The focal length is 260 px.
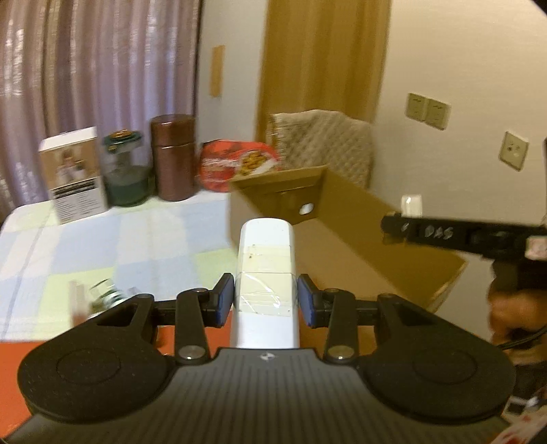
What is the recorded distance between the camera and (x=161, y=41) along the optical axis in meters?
1.026

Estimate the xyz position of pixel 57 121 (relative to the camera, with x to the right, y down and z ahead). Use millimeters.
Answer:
(-1085, -499, 911)

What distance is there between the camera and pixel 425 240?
13.8cm

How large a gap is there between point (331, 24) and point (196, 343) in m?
0.864

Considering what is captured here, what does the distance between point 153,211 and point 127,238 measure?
4.16 inches

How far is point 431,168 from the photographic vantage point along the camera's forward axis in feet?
2.388

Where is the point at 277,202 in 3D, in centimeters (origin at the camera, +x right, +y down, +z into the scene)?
(1.8, -3.0, 48.6)

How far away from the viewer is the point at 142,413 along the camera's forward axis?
3.6 centimetres

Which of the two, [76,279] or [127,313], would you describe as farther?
[76,279]

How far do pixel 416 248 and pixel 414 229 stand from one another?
0.248 metres

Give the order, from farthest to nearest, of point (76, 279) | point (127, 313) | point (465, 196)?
point (465, 196) > point (76, 279) > point (127, 313)

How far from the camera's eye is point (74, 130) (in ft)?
3.335

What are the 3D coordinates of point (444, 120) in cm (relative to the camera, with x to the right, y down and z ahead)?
(56.7, -31.6, 63.7)

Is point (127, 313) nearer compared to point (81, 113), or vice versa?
point (127, 313)

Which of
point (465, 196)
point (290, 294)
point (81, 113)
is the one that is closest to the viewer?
point (290, 294)

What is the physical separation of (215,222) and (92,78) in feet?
3.885

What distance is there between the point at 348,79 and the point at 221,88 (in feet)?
1.588

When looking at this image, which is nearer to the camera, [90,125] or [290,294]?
[290,294]

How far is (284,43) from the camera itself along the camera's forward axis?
1.946ft

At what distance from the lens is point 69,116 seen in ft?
3.167

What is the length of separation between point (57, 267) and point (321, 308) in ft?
1.590

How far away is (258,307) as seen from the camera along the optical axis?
139 millimetres

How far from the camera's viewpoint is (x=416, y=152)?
767 millimetres
